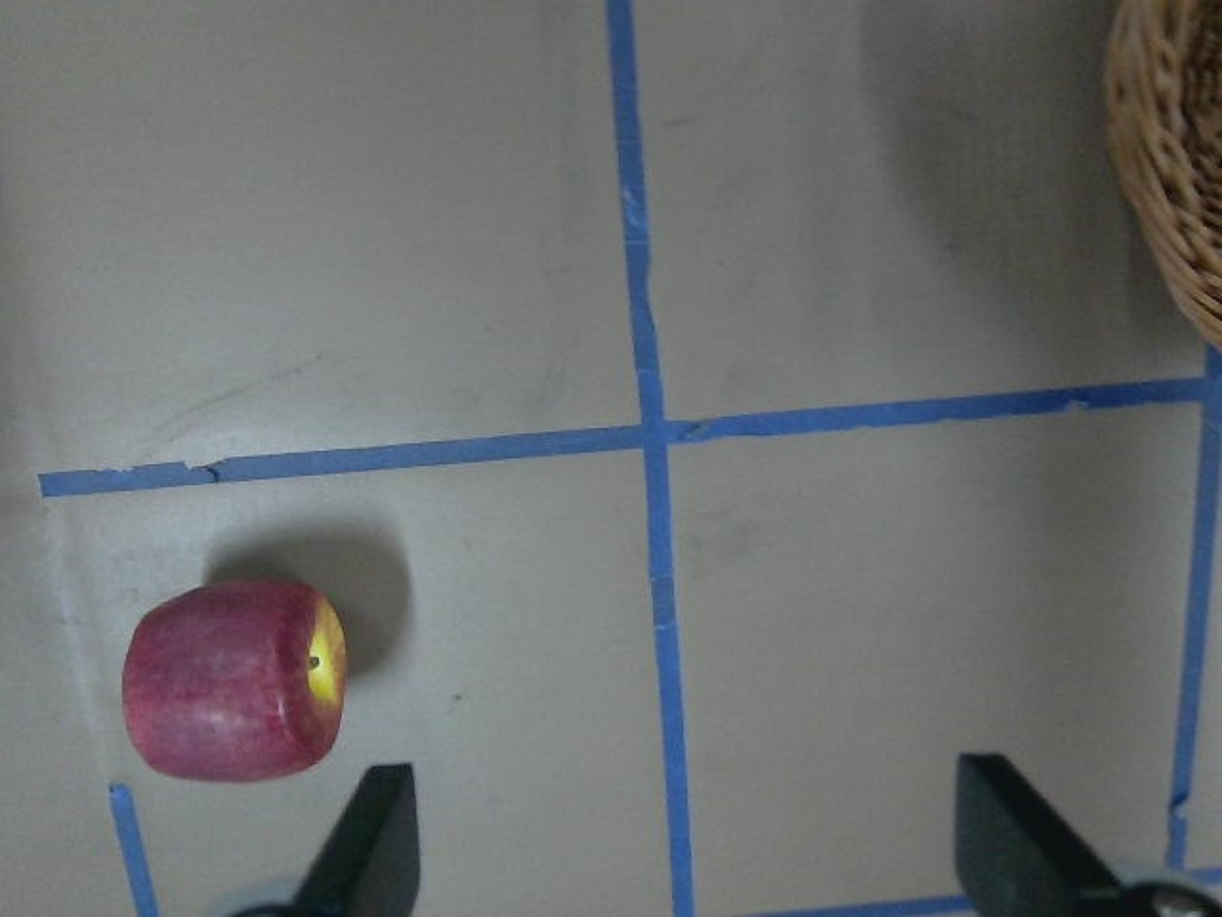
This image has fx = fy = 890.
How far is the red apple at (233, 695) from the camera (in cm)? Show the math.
Real span ≈ 7.2 cm
Opposite edges: (233, 581), (233, 780)
Apparent span = 780 − 581 = 199 px
Depth = focal length × real span / apparent span = 890 × 7.2 / 199 = 32.2 cm
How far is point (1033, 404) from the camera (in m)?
0.366
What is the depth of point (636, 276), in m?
0.347
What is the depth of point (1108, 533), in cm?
38.1
